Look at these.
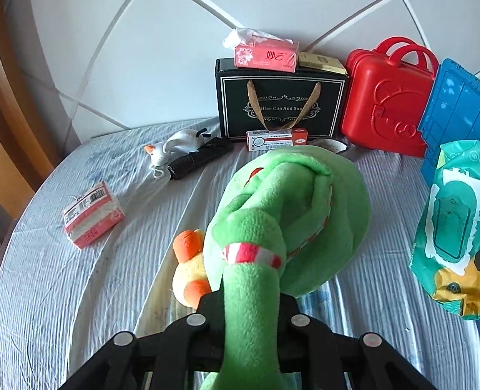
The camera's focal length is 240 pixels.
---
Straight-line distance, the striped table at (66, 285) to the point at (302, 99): 24 in.
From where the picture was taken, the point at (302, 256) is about 5 in away.
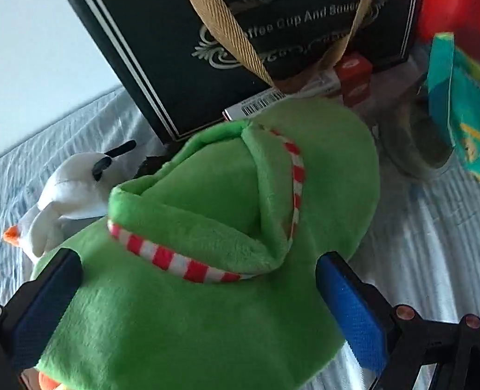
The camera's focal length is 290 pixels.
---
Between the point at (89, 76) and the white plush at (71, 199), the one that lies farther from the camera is the point at (89, 76).
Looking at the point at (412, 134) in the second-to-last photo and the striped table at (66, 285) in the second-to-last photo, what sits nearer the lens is the striped table at (66, 285) in the second-to-last photo.
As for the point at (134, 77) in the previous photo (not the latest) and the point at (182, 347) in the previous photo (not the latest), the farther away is the point at (134, 77) in the previous photo (not the latest).
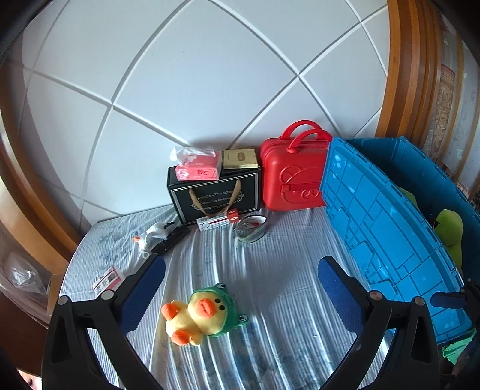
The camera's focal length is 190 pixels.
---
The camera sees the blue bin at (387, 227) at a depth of 12 in.
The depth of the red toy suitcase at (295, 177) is 21 in.
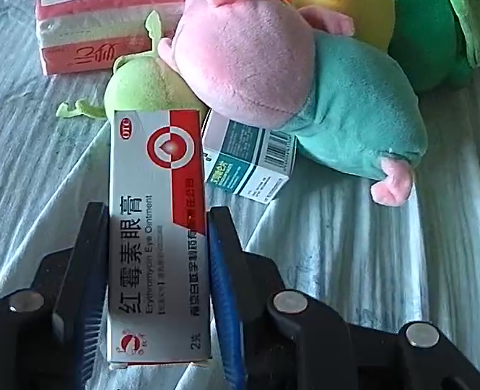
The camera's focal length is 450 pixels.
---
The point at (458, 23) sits 13 in from the camera.
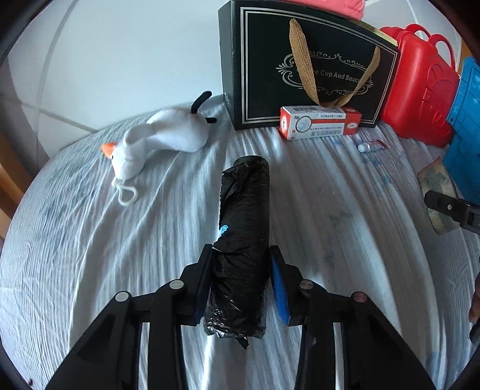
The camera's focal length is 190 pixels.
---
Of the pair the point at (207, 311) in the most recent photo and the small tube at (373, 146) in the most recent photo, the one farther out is the small tube at (373, 146) in the most recent photo.
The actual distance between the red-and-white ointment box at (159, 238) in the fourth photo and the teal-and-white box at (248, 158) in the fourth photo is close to 6 in.
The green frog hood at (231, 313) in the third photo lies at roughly 14 in from the camera.
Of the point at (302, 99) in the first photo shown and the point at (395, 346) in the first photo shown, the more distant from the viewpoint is the point at (302, 99) in the first photo shown.
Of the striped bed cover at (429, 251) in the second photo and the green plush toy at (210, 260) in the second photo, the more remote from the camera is the striped bed cover.
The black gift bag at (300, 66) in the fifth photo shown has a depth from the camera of 6 in.
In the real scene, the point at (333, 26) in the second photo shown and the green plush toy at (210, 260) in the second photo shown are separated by 8 in, point to point.
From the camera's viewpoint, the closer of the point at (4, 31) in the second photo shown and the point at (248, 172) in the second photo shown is the point at (248, 172) in the second photo shown.
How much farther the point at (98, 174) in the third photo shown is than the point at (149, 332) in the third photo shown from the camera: 7 in.
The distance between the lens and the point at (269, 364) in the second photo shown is 4 in.
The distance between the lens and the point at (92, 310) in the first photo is 12 in.
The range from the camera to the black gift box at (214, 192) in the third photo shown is 22 in.
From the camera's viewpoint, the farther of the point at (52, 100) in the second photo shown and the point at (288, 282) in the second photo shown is the point at (52, 100) in the second photo shown.
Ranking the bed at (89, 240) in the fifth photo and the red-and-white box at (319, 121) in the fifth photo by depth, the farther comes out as the red-and-white box.
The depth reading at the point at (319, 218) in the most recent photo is 6 in.
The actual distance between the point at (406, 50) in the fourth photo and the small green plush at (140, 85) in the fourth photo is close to 9 in.
